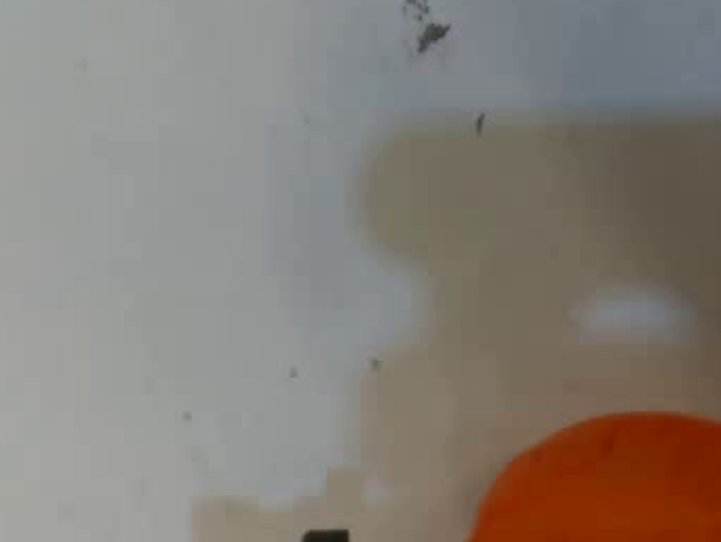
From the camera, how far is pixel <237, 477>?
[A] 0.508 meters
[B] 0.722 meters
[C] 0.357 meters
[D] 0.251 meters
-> D
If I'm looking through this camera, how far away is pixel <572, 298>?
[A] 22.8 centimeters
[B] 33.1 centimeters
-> A
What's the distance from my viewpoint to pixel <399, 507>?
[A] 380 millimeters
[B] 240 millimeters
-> B
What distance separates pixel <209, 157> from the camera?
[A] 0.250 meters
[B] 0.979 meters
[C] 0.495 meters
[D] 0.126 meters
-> A
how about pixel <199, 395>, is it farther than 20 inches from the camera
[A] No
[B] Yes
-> A
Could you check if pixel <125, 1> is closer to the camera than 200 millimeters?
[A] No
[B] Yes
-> A
